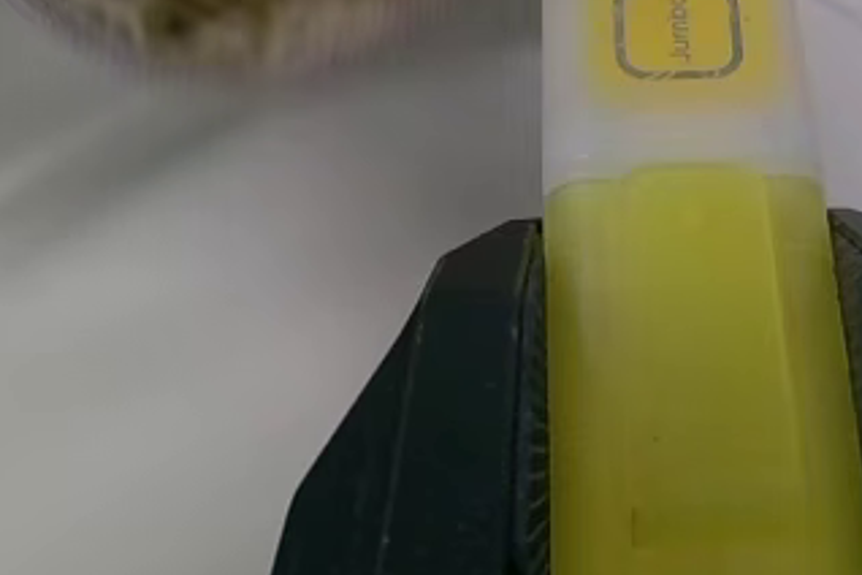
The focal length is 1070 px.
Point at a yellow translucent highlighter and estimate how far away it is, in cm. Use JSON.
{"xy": [706, 438], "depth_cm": 8.2}
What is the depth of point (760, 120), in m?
0.096
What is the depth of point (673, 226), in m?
0.090
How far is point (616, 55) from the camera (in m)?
0.100
